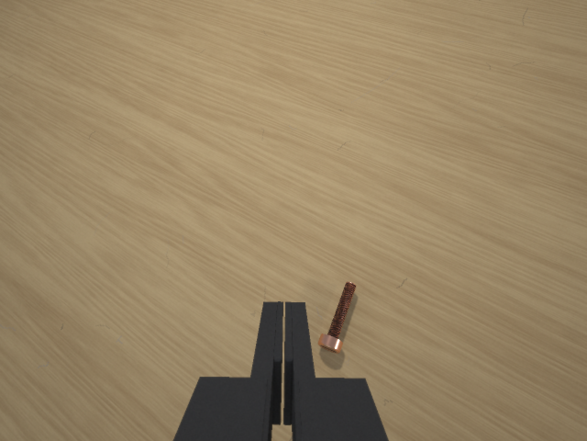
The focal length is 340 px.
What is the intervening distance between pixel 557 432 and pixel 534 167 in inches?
5.72

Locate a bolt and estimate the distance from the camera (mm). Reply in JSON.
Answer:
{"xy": [337, 321], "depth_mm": 167}

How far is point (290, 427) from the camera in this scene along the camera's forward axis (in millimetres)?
153

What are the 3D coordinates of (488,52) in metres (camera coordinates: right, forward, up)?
(0.155, 0.271, 0.133)

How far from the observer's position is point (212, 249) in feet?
0.661

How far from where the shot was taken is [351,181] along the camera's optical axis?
218 millimetres

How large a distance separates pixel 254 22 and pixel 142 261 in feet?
0.808

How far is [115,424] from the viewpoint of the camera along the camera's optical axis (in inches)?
6.26

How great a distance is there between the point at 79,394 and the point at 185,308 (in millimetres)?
62

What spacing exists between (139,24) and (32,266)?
10.04 inches

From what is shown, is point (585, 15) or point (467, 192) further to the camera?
point (585, 15)

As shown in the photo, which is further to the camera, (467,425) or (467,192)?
(467,192)

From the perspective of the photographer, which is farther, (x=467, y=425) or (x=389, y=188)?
(x=389, y=188)

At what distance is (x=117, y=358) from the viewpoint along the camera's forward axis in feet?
0.570

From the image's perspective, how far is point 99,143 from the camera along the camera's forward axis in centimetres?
25.4

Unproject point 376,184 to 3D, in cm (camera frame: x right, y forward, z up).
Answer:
(5.3, 21.6, 2.3)

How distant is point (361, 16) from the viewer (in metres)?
0.311

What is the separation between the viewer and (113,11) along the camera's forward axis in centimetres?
35.1
